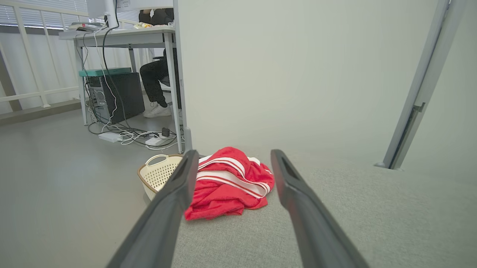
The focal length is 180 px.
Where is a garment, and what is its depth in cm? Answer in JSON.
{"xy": [228, 184], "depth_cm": 33.9}
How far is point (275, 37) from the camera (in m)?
0.736
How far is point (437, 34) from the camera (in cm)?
54.3
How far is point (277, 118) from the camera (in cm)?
85.7
